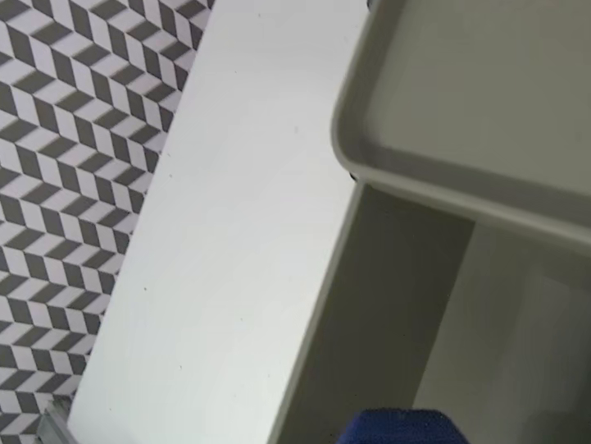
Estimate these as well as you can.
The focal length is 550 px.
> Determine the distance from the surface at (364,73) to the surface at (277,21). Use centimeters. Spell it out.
forty-three centimetres
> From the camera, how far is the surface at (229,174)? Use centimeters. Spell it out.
fifty-three centimetres
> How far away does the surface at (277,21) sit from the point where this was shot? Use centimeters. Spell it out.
fifty-four centimetres
